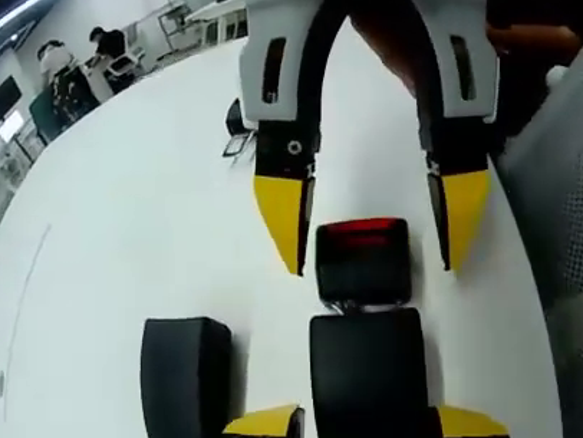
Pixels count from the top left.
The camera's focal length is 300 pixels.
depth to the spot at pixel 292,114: 4 in
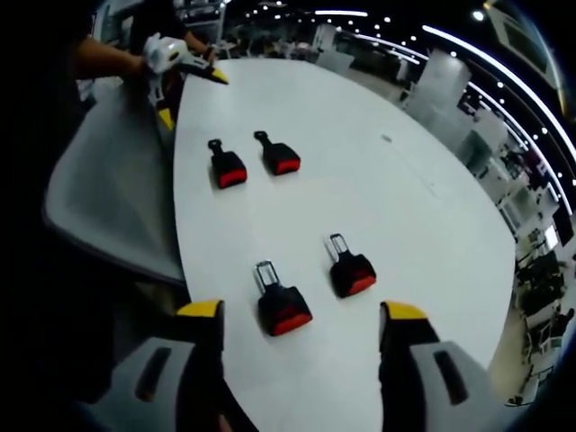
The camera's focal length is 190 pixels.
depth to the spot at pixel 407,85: 124 in
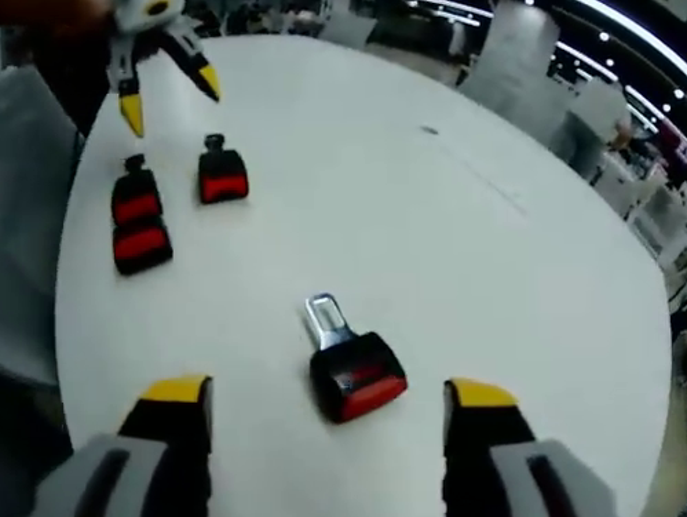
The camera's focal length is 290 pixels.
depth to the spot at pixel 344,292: 9 in
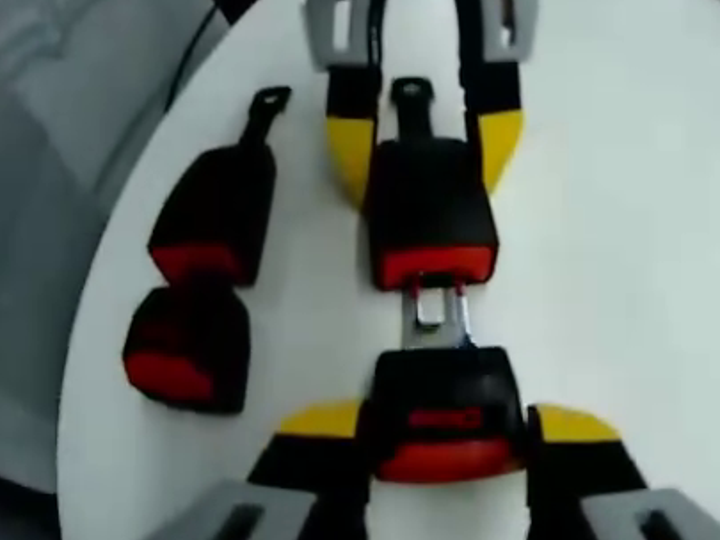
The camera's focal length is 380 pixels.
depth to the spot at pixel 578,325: 5 in
